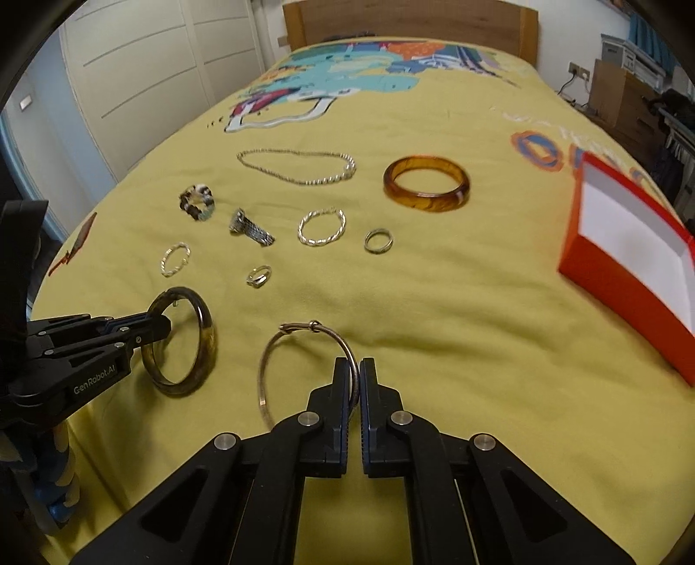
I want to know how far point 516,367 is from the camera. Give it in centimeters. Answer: 12.6 cm
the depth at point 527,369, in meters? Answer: 0.124 m
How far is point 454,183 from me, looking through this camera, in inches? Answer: 8.4 in
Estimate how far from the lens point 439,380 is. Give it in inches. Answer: 5.1 in
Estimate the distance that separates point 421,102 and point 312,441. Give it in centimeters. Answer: 48.2 cm
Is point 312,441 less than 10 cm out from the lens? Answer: yes
